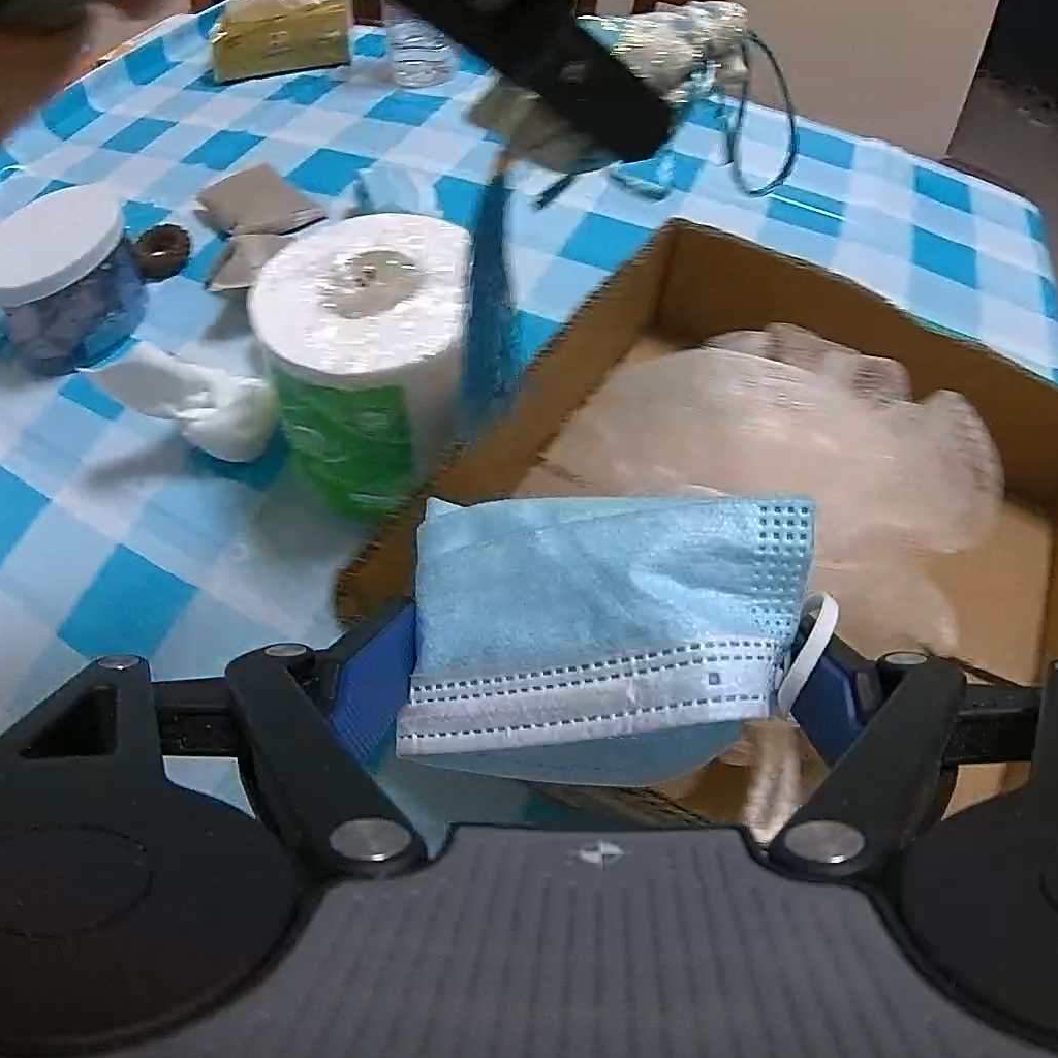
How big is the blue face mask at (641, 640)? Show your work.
Physical span ≈ 6.2 cm
Endpoints: (419, 637), (791, 643)
Apparent span = √((791 - 419)² + (643 - 637)²) = 372 px
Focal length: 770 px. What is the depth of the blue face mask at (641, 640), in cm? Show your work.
Depth = focal length × physical span / apparent span = 770 × 6.2 / 372 = 12.8 cm
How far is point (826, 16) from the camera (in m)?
1.777
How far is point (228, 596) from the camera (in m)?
0.294
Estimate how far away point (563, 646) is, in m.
0.121
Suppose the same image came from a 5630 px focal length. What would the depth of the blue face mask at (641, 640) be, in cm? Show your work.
Depth = focal length × physical span / apparent span = 5630 × 6.2 / 372 = 93.8 cm
